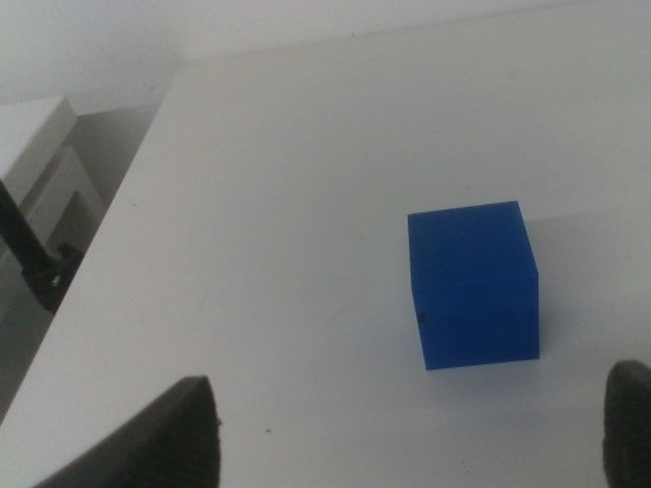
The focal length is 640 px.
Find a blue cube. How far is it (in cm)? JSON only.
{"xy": [470, 286], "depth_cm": 23.2}
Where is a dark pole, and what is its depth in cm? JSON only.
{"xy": [2, 211], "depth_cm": 42.3}
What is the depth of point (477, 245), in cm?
24.6
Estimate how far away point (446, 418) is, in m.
0.25
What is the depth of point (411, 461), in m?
0.24
